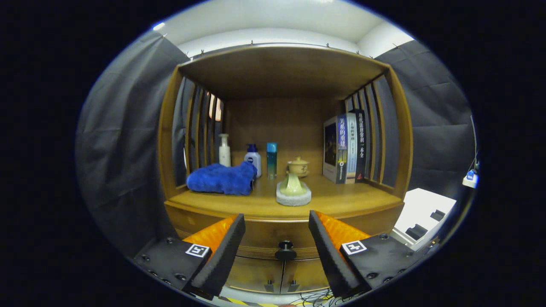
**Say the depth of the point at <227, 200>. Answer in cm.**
27.8 cm

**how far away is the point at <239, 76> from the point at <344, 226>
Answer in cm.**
50.9 cm

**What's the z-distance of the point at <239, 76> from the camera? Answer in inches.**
14.9 in

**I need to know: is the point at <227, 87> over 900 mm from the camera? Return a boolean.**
False

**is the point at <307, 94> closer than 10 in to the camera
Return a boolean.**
False

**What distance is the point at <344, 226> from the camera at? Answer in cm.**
10.0 cm

